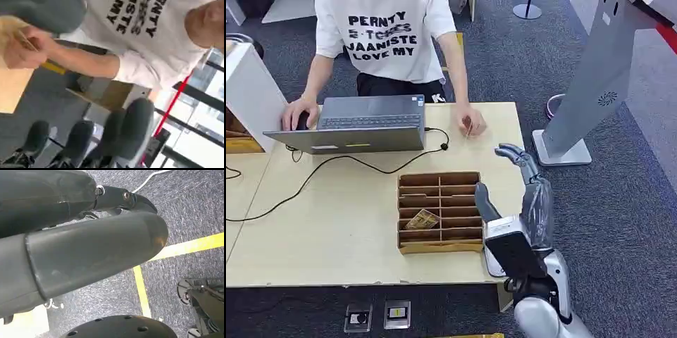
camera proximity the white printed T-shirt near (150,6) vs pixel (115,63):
pixel (115,63)
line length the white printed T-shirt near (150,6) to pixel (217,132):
430.2 cm
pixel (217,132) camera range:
489.1 cm
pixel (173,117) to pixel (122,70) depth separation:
423.3 cm
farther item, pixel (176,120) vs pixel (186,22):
pixel (176,120)
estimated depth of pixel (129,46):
108.0 cm
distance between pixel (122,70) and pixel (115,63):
3.9 cm
